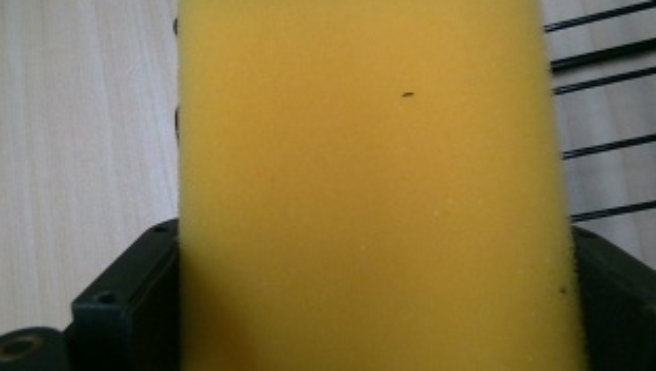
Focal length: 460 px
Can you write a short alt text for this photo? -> A close-up of a yellow foam block between dark gripper parts, with black wires and a pale wood-grain surface behind it.
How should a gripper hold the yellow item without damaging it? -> Squeeze it gently from both sides, since it looks like soft foam that could be squashed or torn.
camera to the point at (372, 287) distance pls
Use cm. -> 7.4 centimeters.
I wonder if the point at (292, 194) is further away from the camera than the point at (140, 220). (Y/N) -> N.
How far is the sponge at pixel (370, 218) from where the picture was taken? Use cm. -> 7.5 centimeters.
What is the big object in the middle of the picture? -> It looks like a yellow sponge or block of foam.
